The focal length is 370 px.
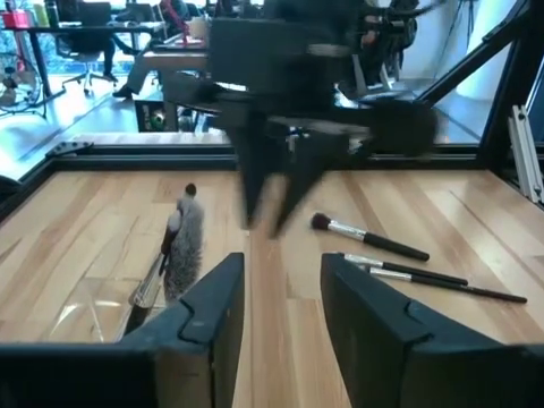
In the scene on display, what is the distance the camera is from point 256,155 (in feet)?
0.762

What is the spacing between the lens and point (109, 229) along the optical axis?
1.451 feet

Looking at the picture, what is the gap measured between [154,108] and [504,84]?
82.74 inches

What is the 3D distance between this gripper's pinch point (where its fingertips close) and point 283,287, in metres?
0.261

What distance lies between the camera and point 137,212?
479mm

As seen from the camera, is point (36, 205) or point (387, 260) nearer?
point (387, 260)

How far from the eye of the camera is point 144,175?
57.5 centimetres

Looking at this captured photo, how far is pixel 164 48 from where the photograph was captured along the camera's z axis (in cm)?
180.6

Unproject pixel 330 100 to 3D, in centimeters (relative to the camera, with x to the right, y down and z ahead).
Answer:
(3.2, -5.7, 20.6)

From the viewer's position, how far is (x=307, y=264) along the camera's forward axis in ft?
1.295

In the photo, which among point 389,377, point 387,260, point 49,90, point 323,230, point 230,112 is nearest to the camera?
point 389,377

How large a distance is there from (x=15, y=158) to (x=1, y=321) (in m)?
2.893

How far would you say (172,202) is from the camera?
502 mm

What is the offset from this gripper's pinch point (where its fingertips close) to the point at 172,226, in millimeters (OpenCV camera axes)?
(-65, -6, 115)

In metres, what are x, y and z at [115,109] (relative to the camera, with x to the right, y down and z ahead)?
(-1.573, -0.948, 3.589)

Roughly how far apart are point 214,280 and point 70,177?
1.883ft

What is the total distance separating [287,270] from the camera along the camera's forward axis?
1.267 feet

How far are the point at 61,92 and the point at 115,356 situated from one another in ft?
14.645

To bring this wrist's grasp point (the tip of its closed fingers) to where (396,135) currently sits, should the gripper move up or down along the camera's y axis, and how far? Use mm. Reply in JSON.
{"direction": "up", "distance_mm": 56}

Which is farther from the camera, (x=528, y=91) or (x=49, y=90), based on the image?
(x=49, y=90)

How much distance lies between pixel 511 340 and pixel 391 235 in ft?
0.535

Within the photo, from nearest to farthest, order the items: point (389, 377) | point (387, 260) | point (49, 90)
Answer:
point (389, 377)
point (387, 260)
point (49, 90)

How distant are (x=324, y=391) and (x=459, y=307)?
6.37 inches

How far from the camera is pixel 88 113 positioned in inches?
137.36

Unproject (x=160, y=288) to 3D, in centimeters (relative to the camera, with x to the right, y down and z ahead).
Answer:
(-7.1, 5.3, 22.8)

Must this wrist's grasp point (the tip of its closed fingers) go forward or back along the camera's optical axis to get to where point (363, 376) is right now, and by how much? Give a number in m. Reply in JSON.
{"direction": "back", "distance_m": 0.032}

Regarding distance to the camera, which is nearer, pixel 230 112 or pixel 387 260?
pixel 230 112
